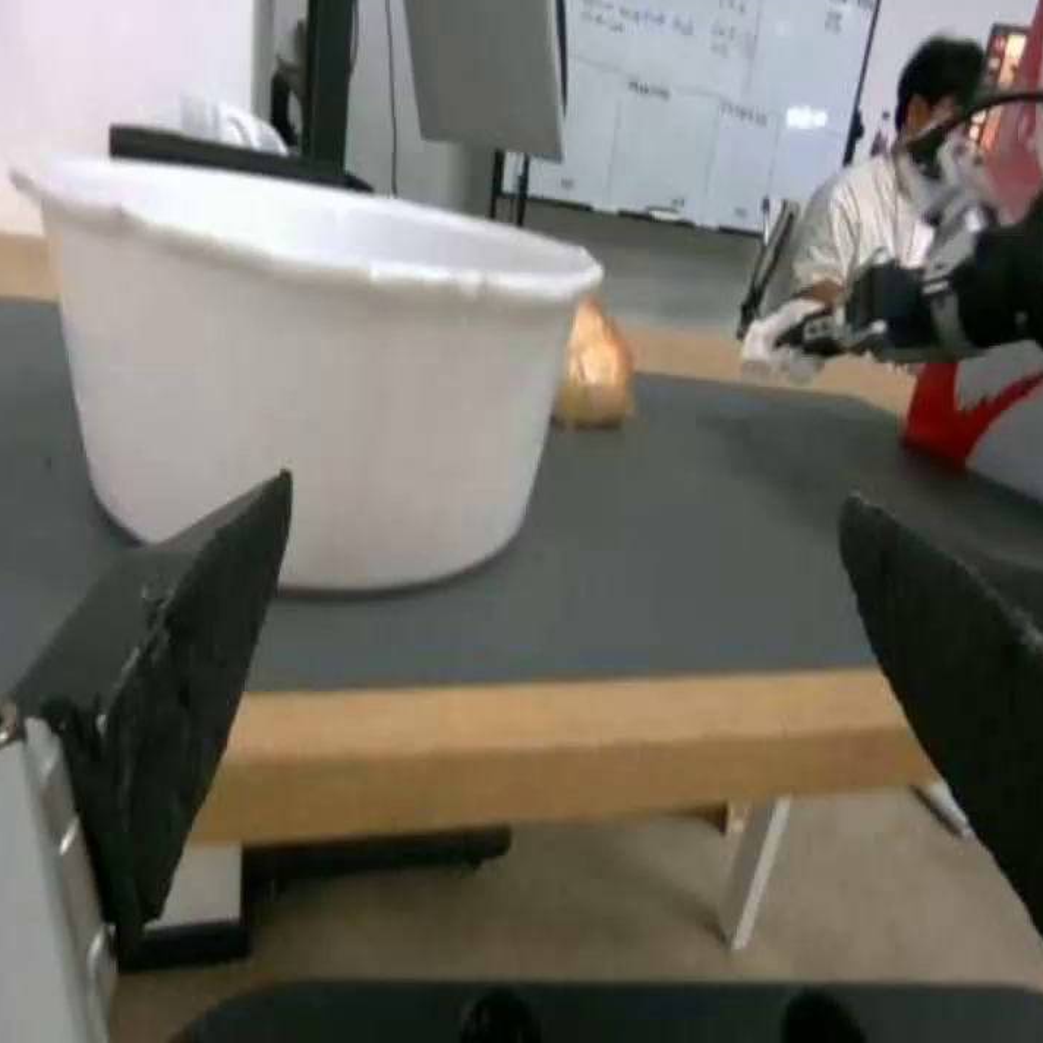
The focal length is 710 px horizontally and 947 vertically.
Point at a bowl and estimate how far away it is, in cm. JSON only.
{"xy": [305, 371], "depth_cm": 22.9}
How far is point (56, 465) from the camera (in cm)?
31.4
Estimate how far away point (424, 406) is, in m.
0.248
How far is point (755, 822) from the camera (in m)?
1.156
